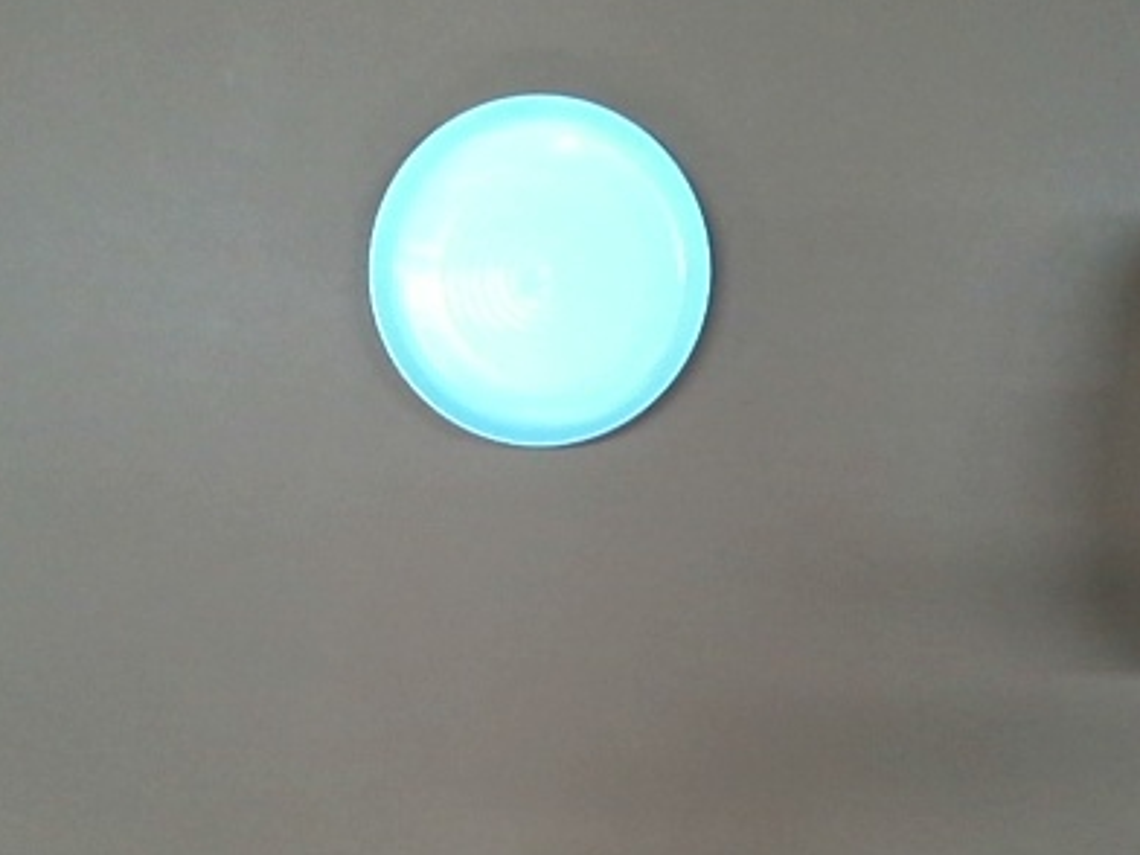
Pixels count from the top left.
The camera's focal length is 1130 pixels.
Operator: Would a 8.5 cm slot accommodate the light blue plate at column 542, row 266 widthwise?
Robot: nope
